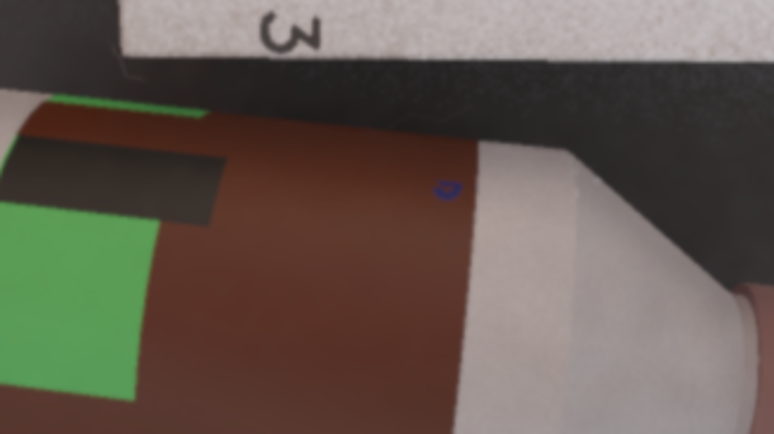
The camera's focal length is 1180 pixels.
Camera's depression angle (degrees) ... 72 deg
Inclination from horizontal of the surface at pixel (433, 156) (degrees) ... 80 deg
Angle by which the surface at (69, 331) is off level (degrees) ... 13 deg
